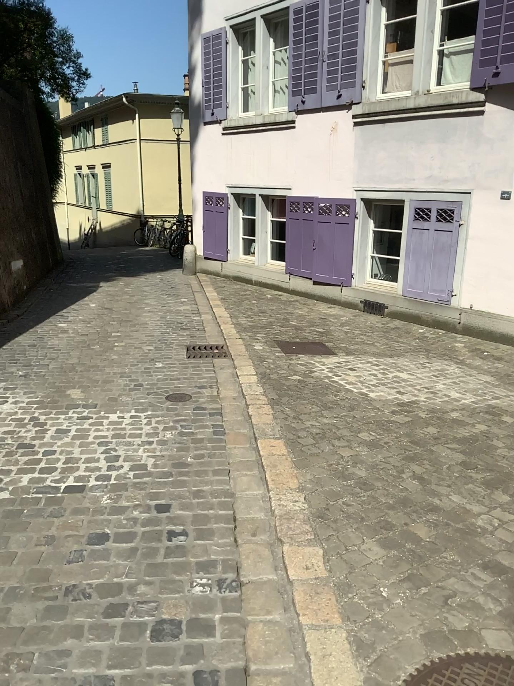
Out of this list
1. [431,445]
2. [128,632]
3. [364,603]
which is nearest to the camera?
[128,632]

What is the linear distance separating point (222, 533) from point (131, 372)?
2.53 m

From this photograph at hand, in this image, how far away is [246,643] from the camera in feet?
5.85

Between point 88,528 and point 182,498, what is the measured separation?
44 cm

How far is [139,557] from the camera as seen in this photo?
2.19 m

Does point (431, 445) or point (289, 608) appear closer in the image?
point (289, 608)

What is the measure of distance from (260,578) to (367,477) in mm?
941

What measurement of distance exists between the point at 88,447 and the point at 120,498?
2.07 feet

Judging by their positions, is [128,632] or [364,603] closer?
[128,632]

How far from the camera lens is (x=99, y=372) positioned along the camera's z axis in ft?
15.2

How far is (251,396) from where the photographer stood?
4.02 meters

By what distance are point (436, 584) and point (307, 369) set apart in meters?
2.74

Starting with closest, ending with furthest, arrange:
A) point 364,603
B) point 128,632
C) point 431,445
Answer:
point 128,632
point 364,603
point 431,445

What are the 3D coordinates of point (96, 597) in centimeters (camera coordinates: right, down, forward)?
(-55, 88, 196)

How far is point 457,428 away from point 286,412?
3.55 feet

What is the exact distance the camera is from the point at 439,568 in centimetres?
216

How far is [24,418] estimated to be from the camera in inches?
139

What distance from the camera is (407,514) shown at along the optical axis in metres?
2.53

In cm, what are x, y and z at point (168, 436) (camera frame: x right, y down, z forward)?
(-52, 56, 332)

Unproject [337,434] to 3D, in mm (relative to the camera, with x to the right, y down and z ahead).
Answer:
(465, 546, 3352)

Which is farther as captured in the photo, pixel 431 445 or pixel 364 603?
pixel 431 445

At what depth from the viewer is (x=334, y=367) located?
4.82 m

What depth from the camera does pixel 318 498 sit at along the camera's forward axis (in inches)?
102
